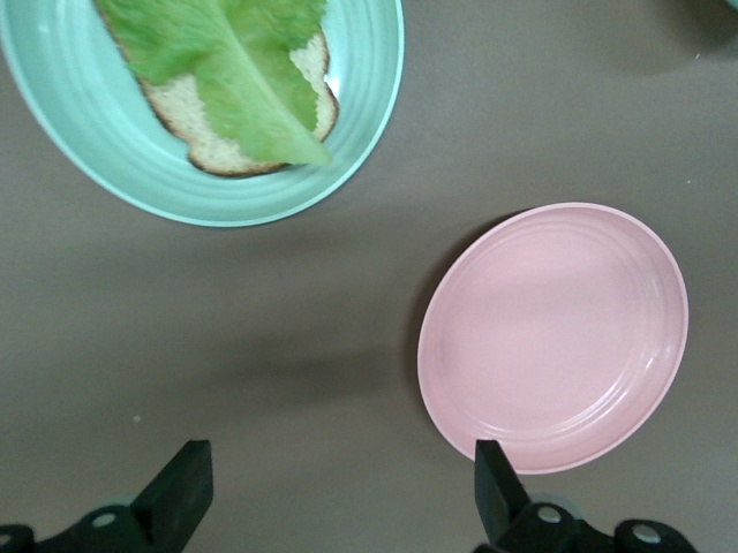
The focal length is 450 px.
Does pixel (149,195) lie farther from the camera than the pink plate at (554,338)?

No

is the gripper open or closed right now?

Open

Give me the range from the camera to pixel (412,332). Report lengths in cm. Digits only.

31.2

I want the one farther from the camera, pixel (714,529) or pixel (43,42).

pixel (714,529)

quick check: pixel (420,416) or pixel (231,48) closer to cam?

pixel (231,48)

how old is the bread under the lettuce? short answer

Can't tell from the photo

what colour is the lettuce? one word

Green

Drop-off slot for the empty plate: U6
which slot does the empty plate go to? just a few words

Slot U6

